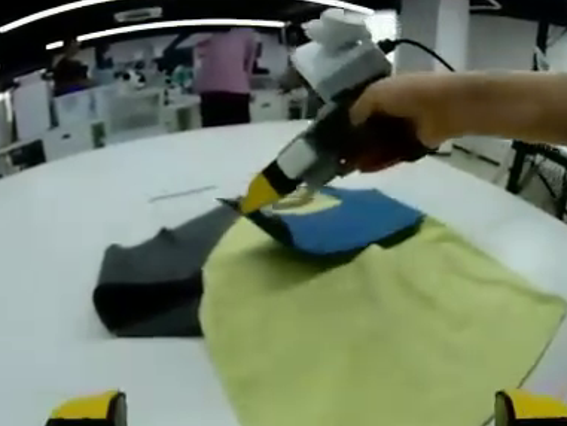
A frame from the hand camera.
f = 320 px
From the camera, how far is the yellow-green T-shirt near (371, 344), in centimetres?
23.4
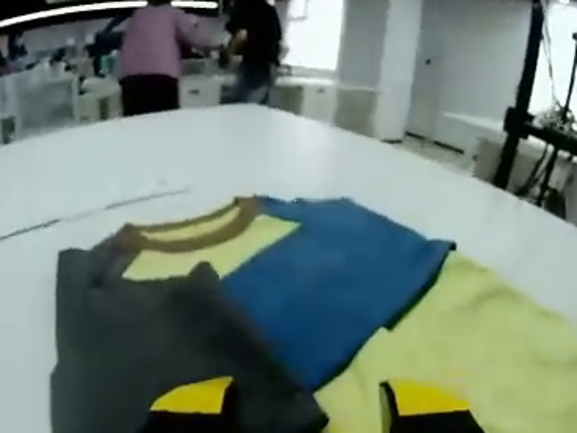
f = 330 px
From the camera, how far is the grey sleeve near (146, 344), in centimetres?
16.6
